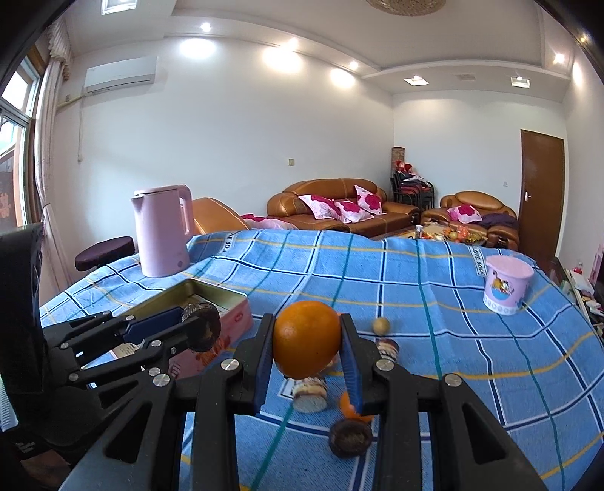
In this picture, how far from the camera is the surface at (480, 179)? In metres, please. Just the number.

2.890

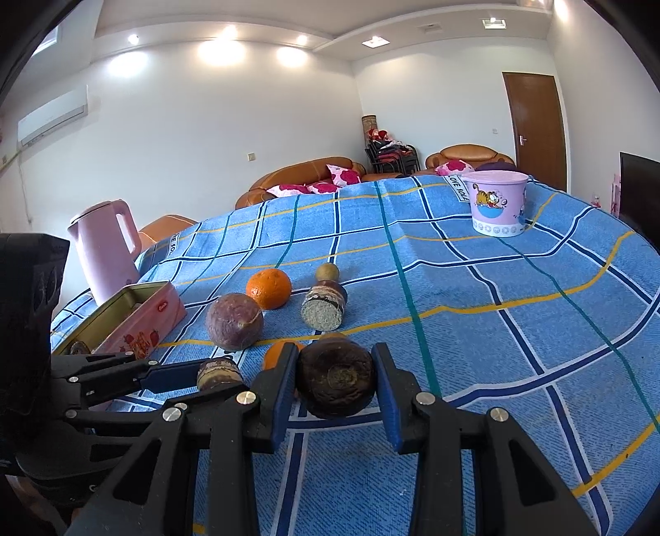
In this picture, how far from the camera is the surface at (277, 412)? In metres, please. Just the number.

0.073

